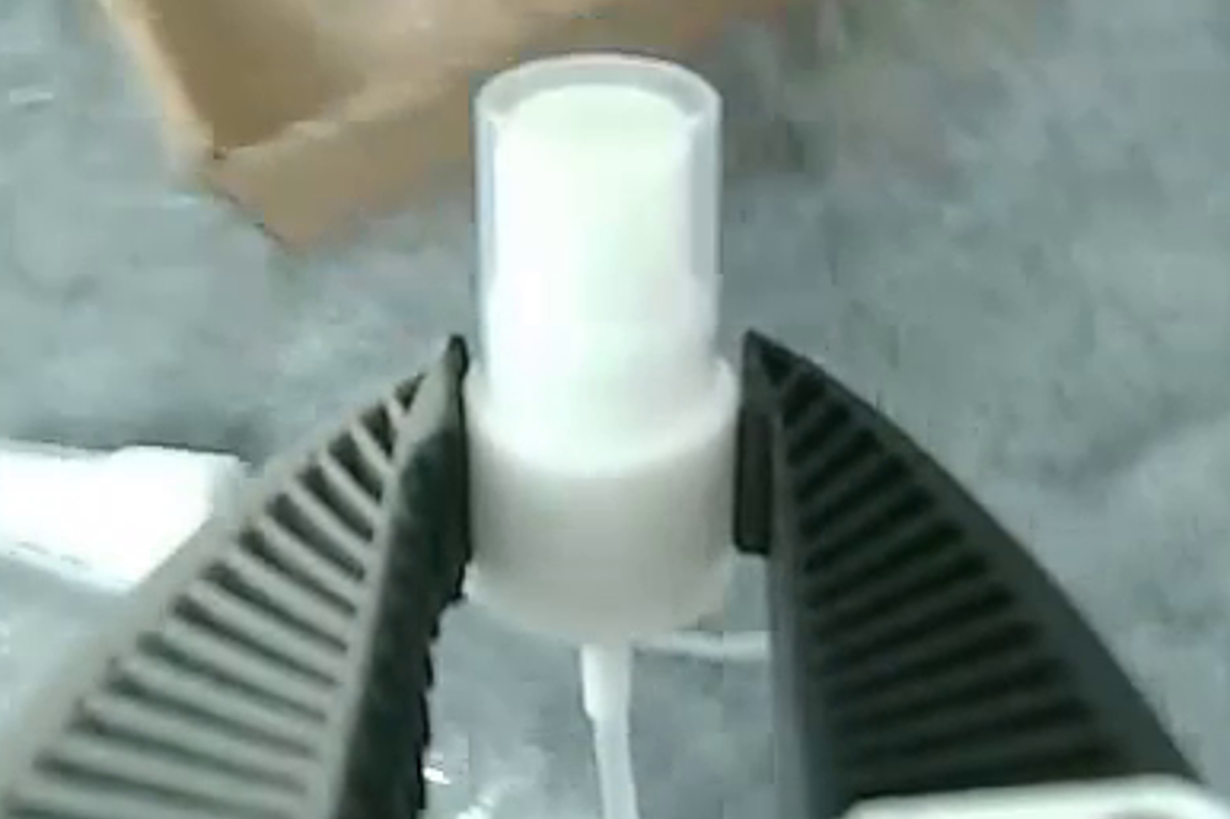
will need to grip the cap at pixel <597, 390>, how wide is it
1.9 centimeters
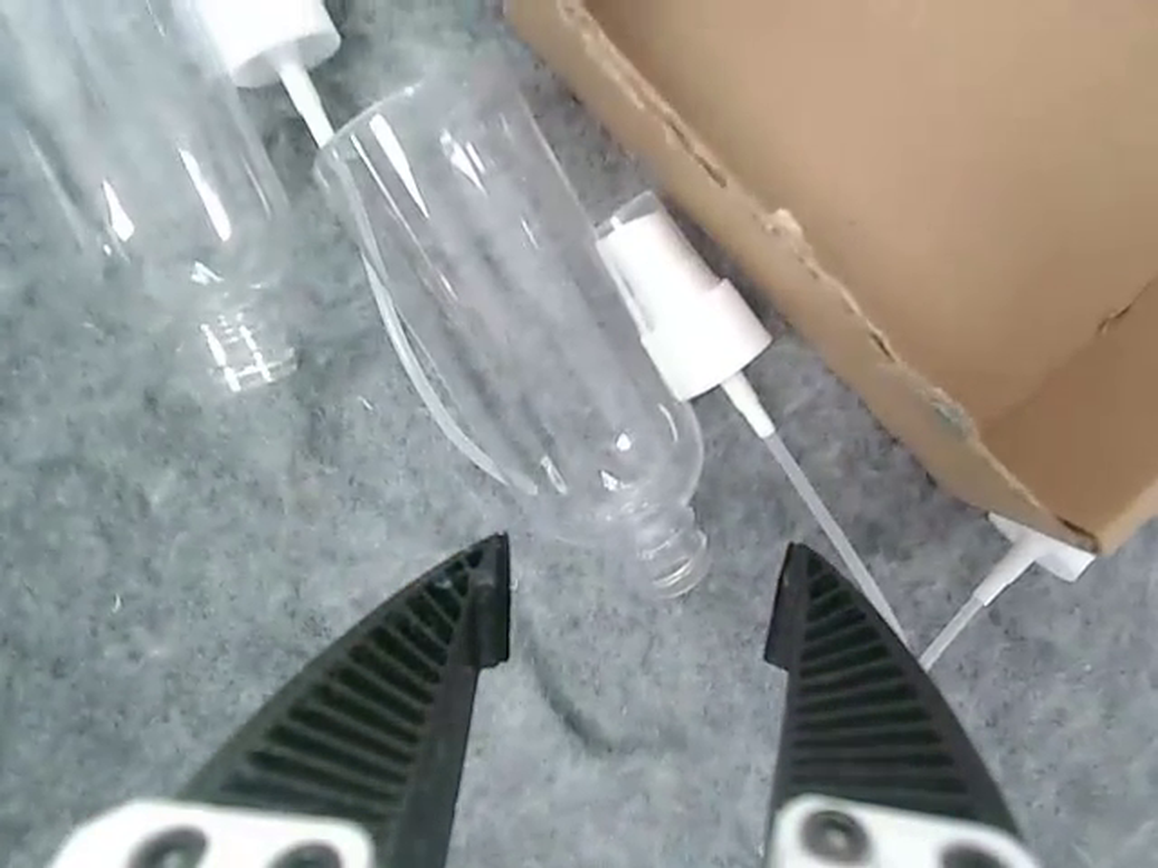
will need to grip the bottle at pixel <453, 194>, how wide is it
5.1 centimeters
